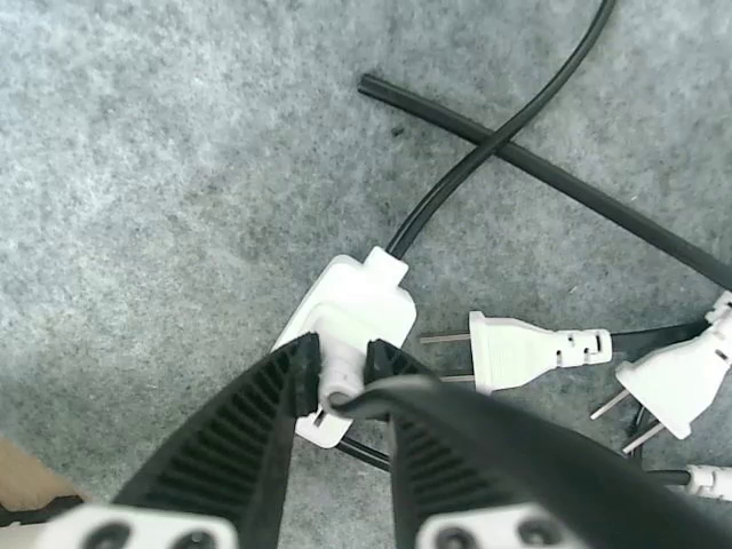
<question>Tell me how far into the scene point [30, 364] sits, measured from the camera.</question>
<answer>about 6.0 inches</answer>
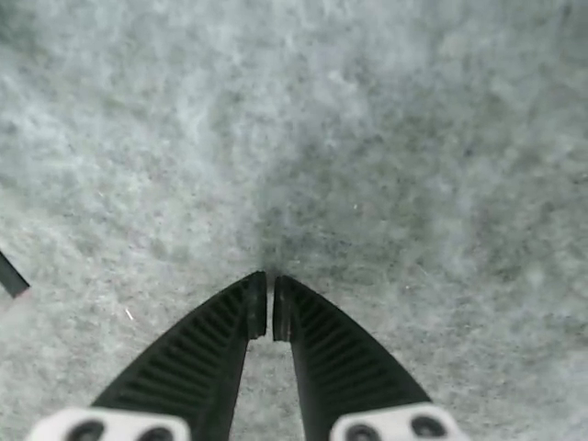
<question>Tell me how far into the scene point [363, 406] sits, measured from the camera.</question>
<answer>about 3.1 inches</answer>
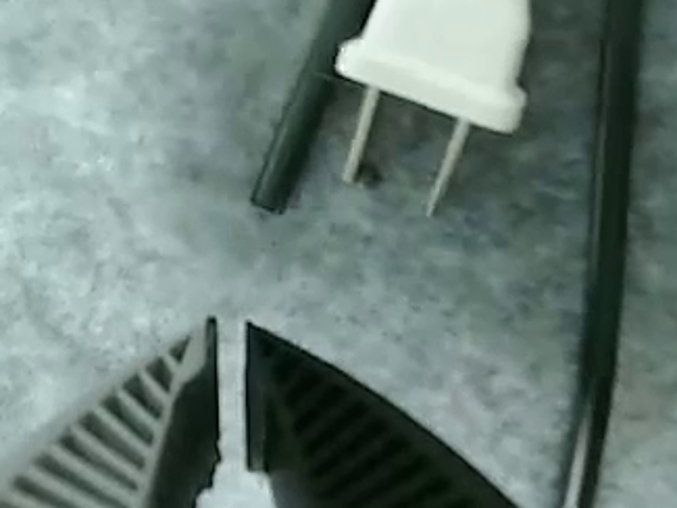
<question>Tell me how far into the scene point [305, 34] sits, measured from the camera.</question>
<answer>about 5.1 inches</answer>
